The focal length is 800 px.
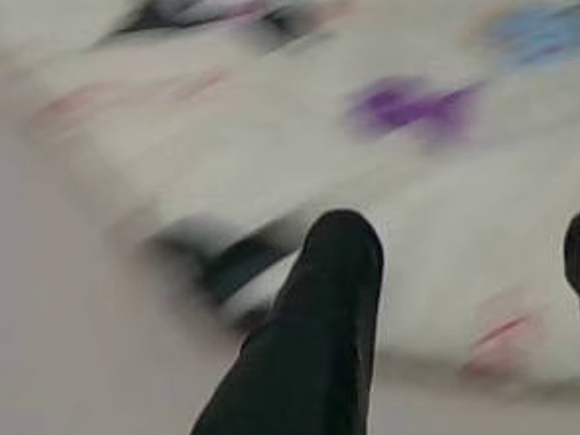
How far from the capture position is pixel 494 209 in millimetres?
527

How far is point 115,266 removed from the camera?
0.615m

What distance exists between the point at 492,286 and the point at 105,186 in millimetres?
324

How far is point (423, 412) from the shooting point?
51.3cm

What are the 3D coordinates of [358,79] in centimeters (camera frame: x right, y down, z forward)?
(6.3, -12.5, 71.9)

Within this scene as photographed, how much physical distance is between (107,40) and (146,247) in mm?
241

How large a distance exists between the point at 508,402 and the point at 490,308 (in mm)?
63

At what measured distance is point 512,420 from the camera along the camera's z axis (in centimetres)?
50.4

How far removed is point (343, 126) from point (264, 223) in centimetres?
13.2

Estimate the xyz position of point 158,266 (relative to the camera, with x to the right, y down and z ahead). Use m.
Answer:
(-0.093, 0.034, 0.612)

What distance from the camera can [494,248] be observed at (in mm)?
514

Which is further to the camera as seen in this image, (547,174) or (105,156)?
(105,156)

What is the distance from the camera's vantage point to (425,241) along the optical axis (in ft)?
1.716

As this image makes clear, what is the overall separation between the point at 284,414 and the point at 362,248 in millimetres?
37

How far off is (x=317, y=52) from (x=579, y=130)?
0.271m

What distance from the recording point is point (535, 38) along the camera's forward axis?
77.9 centimetres

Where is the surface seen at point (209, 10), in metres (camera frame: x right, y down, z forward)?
(-0.080, -0.207, 0.806)

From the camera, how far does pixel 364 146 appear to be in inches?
25.09

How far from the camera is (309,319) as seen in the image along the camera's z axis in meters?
0.081
